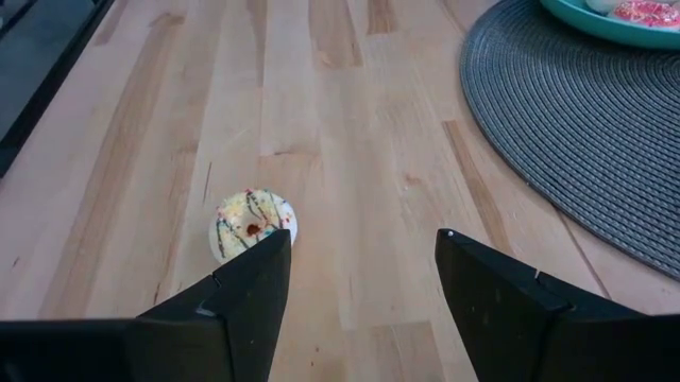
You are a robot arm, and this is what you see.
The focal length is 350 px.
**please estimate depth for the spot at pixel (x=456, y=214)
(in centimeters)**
It's roughly 20.2 cm from the lens.

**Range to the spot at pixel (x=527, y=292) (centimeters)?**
Roughly 6.7 cm from the viewpoint.

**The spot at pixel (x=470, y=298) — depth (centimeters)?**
The camera is 8.7 cm from the spot at pixel (x=470, y=298).

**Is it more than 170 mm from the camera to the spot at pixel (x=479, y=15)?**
Yes.

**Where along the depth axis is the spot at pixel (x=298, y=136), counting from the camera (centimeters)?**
25.2 cm or so.

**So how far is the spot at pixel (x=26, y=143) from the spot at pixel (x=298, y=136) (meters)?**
It's about 0.217 m.

